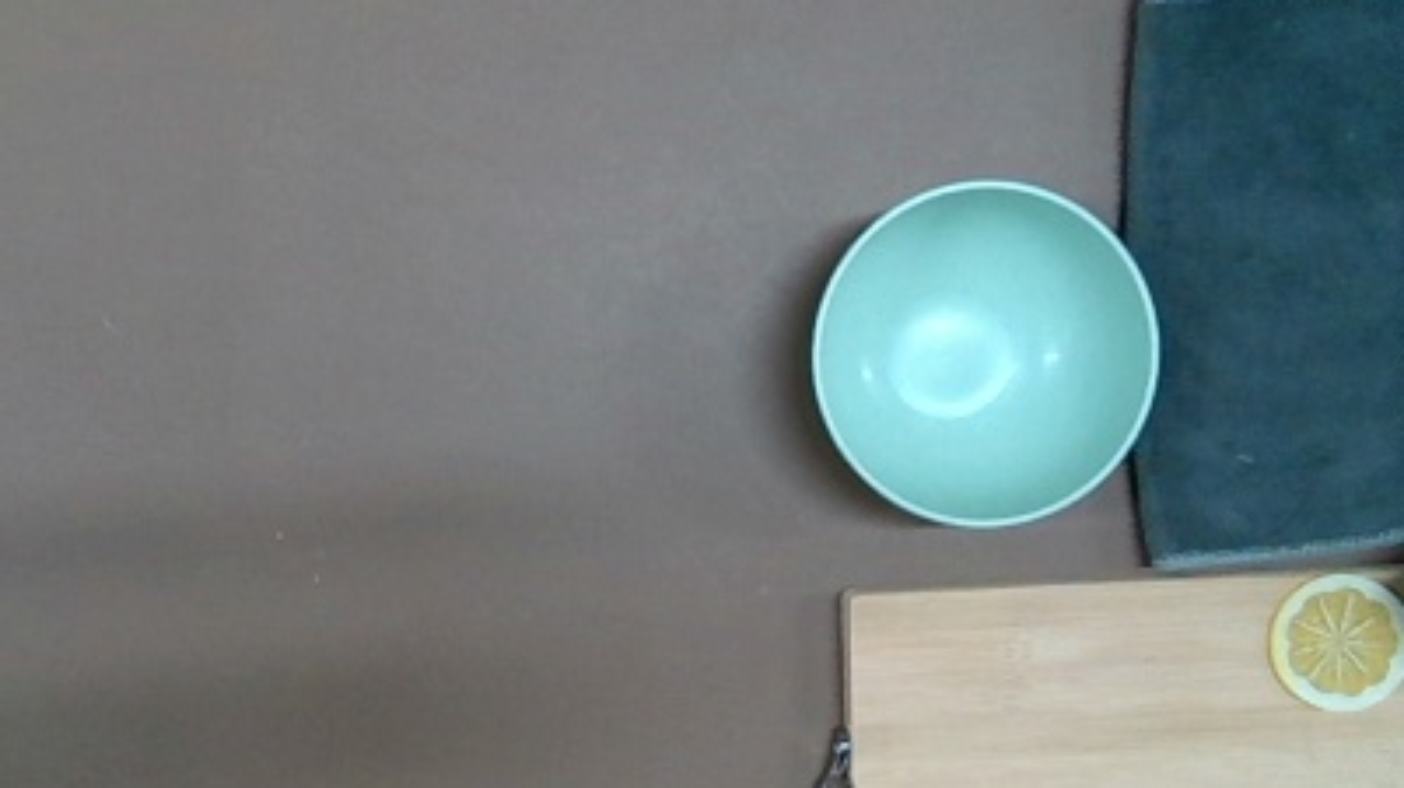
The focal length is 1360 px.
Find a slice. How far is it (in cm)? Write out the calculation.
Pixel: (1342, 639)
Edges: (1342, 576), (1342, 709)
Size in the image = 709 − 576 = 133 px
Real size ≈ 5.6 cm
Distance = focal length × real size ÷ size in the image = 1360 × 5.6 ÷ 133 = 57.3 cm
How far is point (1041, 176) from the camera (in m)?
0.567
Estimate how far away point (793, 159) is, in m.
0.569
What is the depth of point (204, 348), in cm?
58.0
